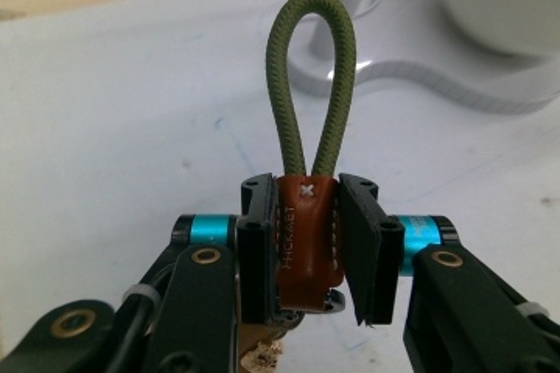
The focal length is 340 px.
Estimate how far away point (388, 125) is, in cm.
22.6
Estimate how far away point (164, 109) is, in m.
0.204
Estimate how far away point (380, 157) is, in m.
0.215
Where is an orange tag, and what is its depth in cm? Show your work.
Pixel: (308, 274)
Endpoints: (310, 176), (310, 310)
Apparent span = 310 − 176 = 134 px
Real span ≈ 4.1 cm
Distance from the camera = focal length × real span / apparent span = 340 × 4.1 / 134 = 10.4 cm
